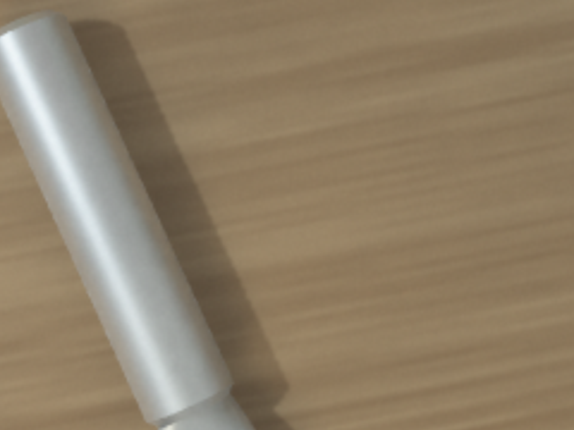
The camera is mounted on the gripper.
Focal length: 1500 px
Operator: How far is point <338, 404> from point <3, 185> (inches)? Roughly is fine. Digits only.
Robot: 2
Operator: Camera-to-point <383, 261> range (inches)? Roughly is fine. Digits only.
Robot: 8
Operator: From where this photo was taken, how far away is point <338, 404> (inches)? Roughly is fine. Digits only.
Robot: 8
